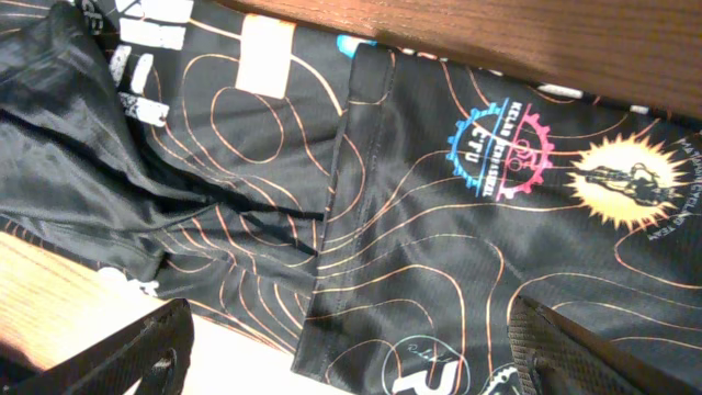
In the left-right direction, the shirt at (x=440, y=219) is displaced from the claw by 4.2 centimetres right.
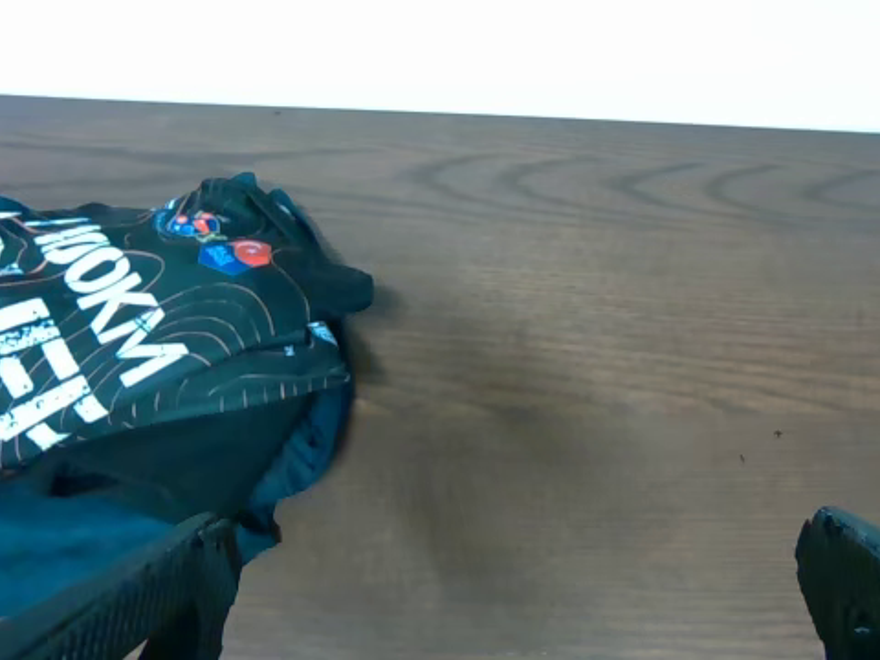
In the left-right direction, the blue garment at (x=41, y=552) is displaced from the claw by 26.1 centimetres left.
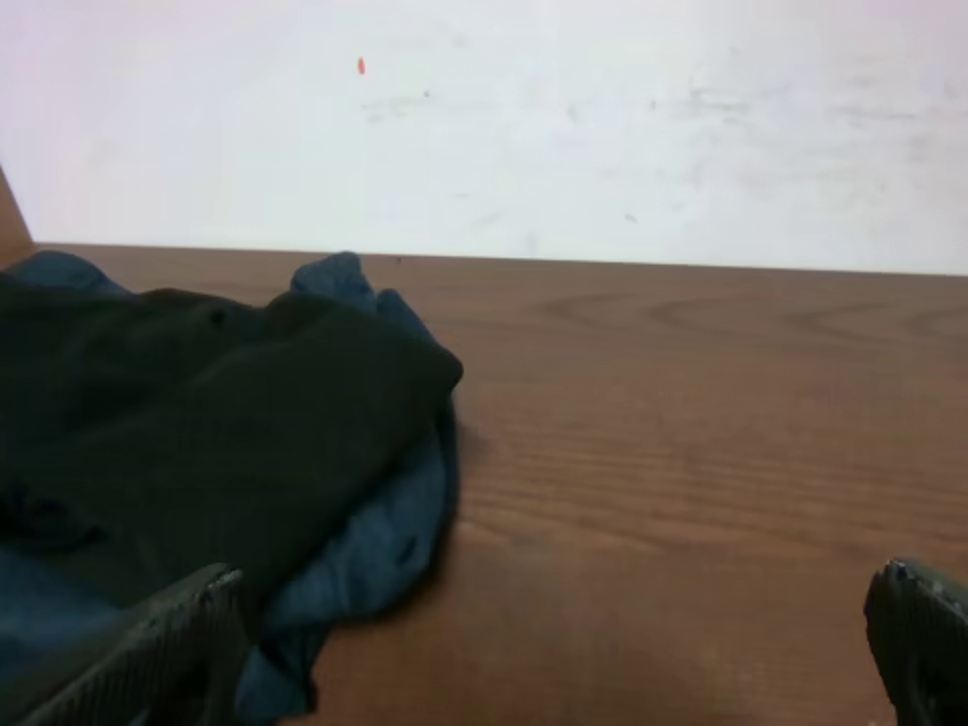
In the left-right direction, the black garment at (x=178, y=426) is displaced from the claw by 14.2 centimetres left.
